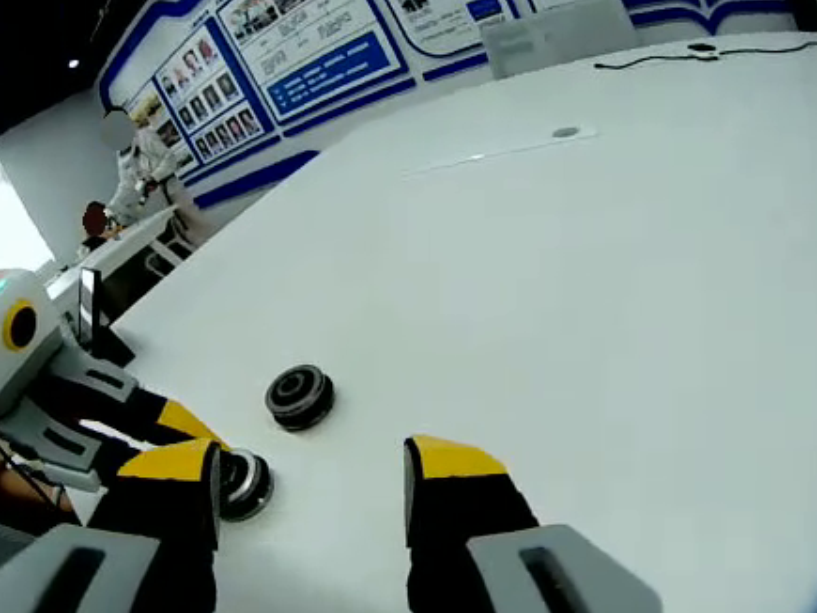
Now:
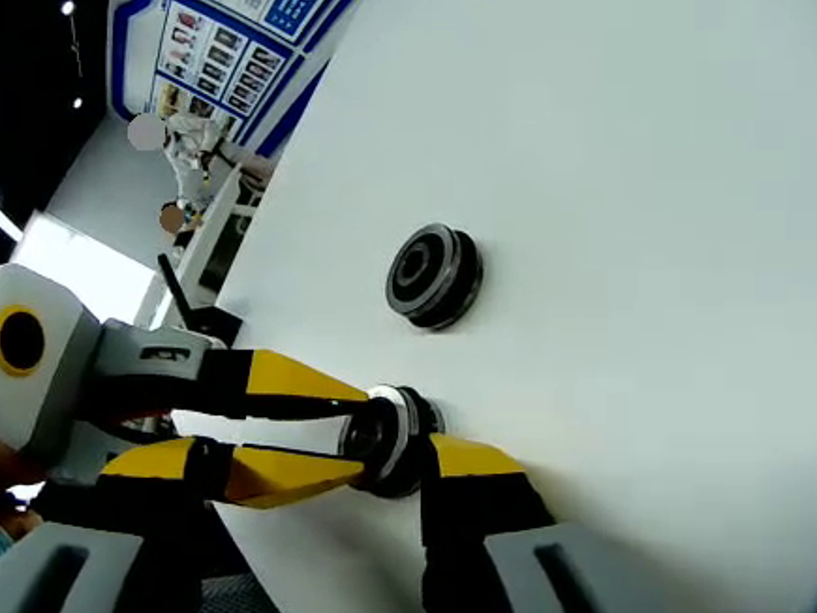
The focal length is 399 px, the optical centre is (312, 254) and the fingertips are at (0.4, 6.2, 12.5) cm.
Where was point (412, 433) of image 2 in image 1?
[252, 485]
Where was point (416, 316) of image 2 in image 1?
[279, 416]
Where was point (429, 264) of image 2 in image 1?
[300, 389]
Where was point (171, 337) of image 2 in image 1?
[111, 369]
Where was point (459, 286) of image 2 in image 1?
[313, 410]
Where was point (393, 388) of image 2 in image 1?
[251, 454]
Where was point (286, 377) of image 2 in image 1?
[183, 422]
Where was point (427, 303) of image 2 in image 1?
[289, 412]
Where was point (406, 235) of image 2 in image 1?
[292, 364]
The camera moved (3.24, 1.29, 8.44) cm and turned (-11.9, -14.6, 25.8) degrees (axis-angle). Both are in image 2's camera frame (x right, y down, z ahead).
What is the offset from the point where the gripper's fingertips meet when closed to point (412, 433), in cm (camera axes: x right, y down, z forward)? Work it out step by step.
Same point in image 1: (252, 485)
Lens distortion: too large to triangulate
Depth ≈ 12.1 cm
Right of the camera ≈ 3.4 cm
Down from the camera ≈ 6.0 cm
From the fingertips = (right, down, depth) − fingertips = (3.4, 6.0, 12.1) − (0.4, 6.2, 12.5) = (3.0, -0.2, -0.4) cm
Would the fingertips close on that exact spot? maybe
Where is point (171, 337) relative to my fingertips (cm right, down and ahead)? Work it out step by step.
Same point in image 1: (111, 369)
Lens distortion: too large to triangulate
Depth ≈ 17.0 cm
Right of the camera ≈ -6.3 cm
Down from the camera ≈ 3.7 cm
From the fingertips = (right, down, depth) − fingertips = (-6.3, 3.7, 17.0) − (0.4, 6.2, 12.5) = (-6.7, -2.5, 4.5) cm
Would the fingertips close on that exact spot? no
